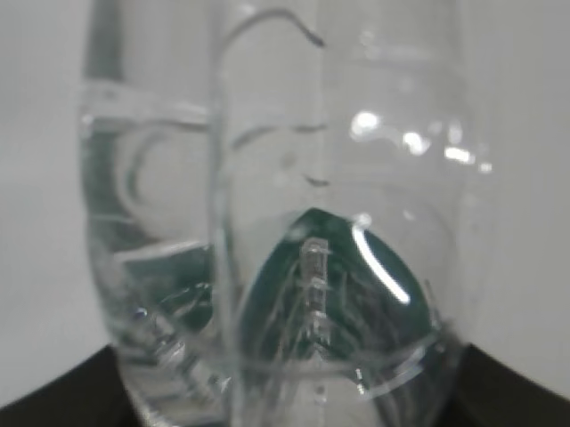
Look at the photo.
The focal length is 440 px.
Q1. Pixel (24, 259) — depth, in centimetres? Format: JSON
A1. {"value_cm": 23.7}

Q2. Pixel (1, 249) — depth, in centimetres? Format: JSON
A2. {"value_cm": 22.2}

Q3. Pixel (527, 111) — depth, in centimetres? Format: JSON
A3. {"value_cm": 28.9}

